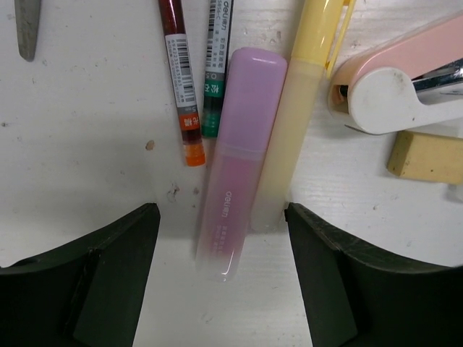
Q1. If the yellow marker at (309,61) slid sideways at a constant speed, which way, right or left, would get it out of the photo sooner?
A1. right

Q2. If the yellow marker at (309,61) and the pink-white stapler at (399,86) traded places, would the yellow marker at (309,61) end up to the right or left of the pink-white stapler at (399,86)?
A2. right

Q3. Splitting the picture with one vertical line so the pink-white stapler at (399,86) and the pale pink marker at (257,70) land on different sides, which side gets the pale pink marker at (257,70): right or left?
A3. left

Q4. Scanning the image right to left, which of the thin red pen at (171,10) or the pale pink marker at (257,70) would the arm reach last?
A4. the thin red pen

